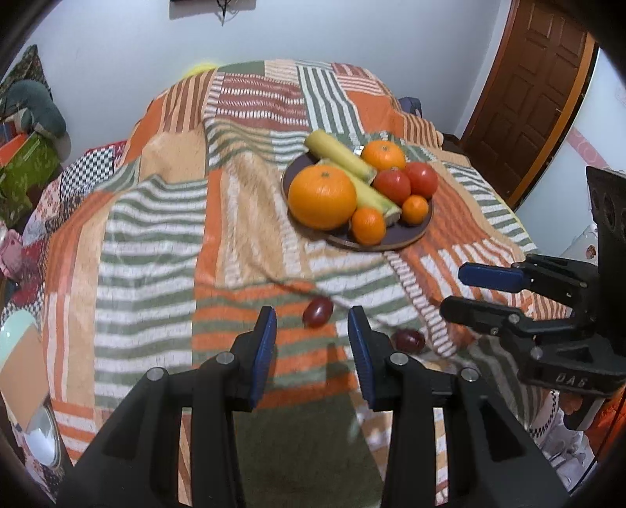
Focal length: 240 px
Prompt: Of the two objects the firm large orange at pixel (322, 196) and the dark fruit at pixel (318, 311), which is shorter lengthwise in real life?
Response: the dark fruit

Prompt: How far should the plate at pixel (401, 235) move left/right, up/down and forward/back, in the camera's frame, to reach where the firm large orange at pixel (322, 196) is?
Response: 8.8 cm left; 3.0 cm up; 4.5 cm back

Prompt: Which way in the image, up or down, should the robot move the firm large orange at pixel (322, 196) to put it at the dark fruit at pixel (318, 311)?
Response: down

